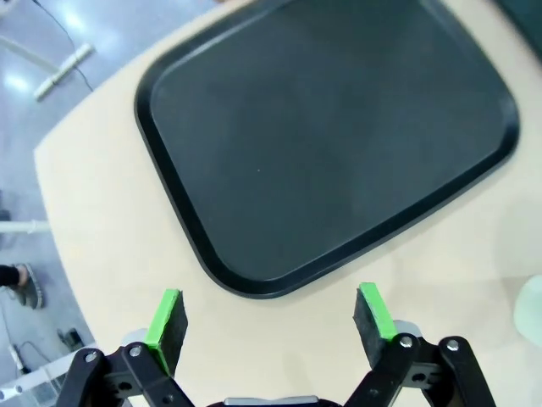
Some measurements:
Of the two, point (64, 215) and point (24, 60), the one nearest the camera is point (64, 215).
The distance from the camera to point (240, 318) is 10.4 in.
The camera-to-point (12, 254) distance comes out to 55.0 in.
